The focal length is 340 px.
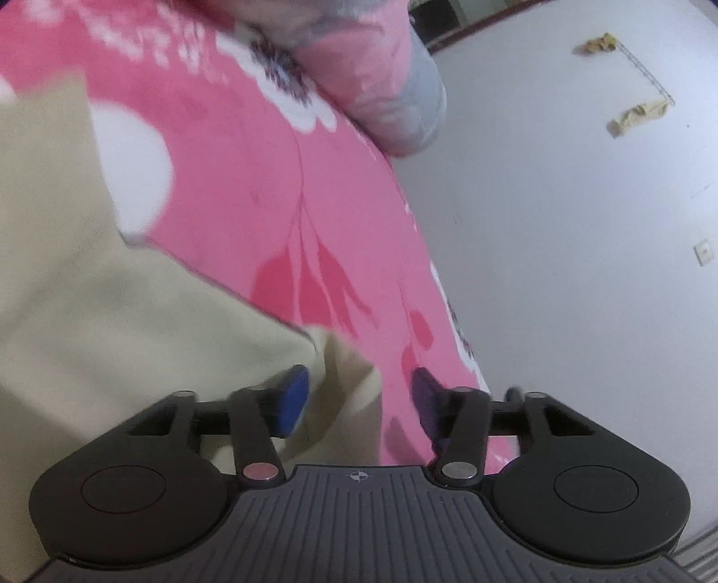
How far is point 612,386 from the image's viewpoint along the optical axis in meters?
0.934

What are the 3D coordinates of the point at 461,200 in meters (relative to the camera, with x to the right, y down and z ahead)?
(0.402, -0.379, 1.266)

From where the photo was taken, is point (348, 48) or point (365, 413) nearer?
point (365, 413)

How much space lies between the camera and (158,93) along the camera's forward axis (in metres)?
0.162

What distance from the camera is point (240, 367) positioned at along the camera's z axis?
13.7cm

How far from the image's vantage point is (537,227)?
1114 millimetres

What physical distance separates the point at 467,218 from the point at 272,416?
4.210 feet

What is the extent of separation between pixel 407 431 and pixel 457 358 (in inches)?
7.68

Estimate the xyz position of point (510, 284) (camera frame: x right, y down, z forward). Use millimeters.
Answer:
(550, -44, 1158)

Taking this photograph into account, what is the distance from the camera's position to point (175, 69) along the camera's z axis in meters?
0.183

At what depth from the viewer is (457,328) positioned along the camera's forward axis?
52.4 cm

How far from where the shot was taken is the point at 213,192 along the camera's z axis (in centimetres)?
18.5

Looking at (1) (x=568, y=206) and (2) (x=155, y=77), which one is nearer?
(2) (x=155, y=77)

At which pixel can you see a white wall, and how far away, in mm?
[561, 233], 1068 mm

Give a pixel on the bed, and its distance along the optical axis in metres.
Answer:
(233, 188), 0.202 metres

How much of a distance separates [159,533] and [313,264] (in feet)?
0.720

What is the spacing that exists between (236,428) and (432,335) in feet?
1.106

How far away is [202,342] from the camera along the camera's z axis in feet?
0.405

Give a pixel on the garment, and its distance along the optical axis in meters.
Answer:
[103,323], 0.088 meters

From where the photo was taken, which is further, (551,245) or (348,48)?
(551,245)
